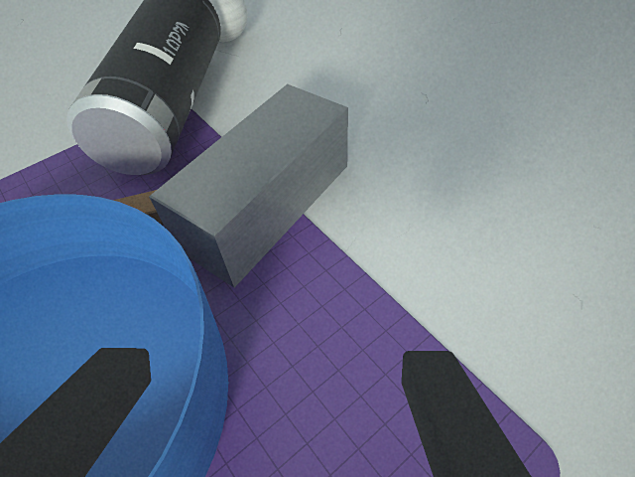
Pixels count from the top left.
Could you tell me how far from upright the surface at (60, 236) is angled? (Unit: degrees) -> 3
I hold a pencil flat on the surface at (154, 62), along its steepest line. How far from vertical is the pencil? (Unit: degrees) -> 56
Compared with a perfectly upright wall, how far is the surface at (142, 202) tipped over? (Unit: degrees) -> 90
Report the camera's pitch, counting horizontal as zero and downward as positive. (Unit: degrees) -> 53
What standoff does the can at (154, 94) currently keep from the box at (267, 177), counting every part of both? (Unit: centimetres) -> 4
